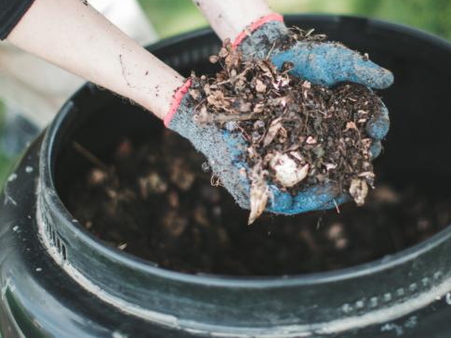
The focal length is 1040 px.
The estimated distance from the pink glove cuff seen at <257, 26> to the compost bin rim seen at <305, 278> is 42 cm.
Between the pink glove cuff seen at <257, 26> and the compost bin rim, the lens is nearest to the compost bin rim.
